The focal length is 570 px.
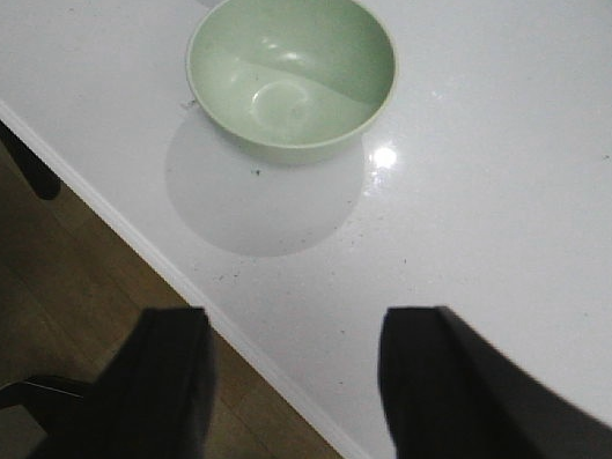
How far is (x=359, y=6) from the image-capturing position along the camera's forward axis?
14.62 inches

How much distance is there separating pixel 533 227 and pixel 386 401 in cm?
31.1

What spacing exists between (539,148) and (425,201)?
9.8cm

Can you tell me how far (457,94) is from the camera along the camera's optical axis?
0.428 metres

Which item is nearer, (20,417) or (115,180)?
(115,180)

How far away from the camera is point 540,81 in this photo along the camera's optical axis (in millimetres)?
438

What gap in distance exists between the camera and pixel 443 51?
44.4cm

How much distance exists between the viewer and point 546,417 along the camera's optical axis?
0.258 feet

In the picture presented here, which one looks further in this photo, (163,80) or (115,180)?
(163,80)

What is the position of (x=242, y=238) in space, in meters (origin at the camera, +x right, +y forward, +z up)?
(-0.041, 0.367, -0.006)

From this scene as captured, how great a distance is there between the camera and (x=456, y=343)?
9.8 centimetres

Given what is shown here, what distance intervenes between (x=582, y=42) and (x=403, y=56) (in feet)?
0.481

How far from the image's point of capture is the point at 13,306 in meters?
1.118

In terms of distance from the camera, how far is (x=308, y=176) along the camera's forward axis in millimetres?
388

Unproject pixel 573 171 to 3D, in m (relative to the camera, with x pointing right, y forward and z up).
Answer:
(0.186, 0.406, 0.041)

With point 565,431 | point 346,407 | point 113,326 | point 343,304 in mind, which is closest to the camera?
point 565,431

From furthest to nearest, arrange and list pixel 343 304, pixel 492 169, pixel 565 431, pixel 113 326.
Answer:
pixel 113 326 > pixel 492 169 > pixel 343 304 > pixel 565 431

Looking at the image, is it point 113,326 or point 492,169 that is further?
point 113,326

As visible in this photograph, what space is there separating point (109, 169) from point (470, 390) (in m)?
0.338

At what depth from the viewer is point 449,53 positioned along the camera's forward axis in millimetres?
443

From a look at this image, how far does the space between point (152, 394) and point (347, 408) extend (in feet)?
0.849

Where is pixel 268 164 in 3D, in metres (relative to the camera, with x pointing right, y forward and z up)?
(-0.026, 0.390, 0.045)

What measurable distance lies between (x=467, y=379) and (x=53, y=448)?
0.060 m
